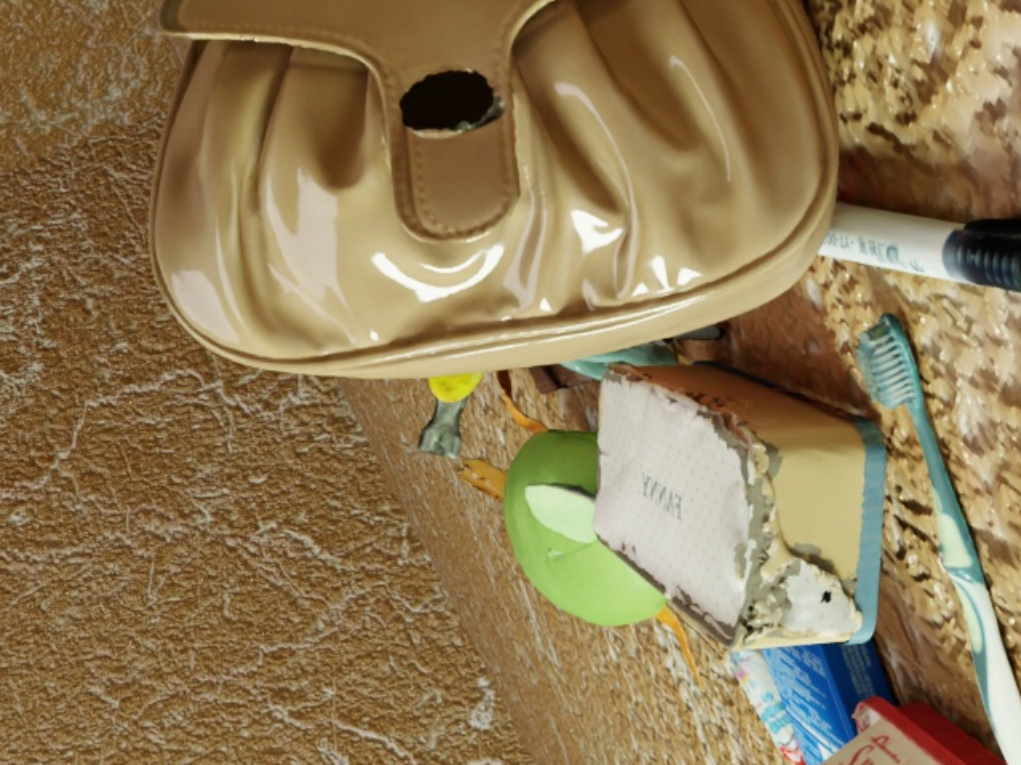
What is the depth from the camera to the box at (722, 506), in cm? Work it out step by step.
Edges: (594, 506), (882, 506)
Physical span across the line of sight ≈ 11.7 cm
Apparent span = 882 − 594 = 288 px
Focal length ≈ 1470 px
Distance = focal length × physical span ÷ apparent span = 1470 × 11.7 ÷ 288 = 59.7 cm
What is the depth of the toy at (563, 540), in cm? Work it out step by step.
Edges: (501, 372), (696, 674)
Physical span across the line of sight ≈ 21.1 cm
Apparent span = √((696 − 501)² + (674 − 372)²) = 359 px
Distance = focal length × physical span ÷ apparent span = 1470 × 21.1 ÷ 359 = 86.4 cm
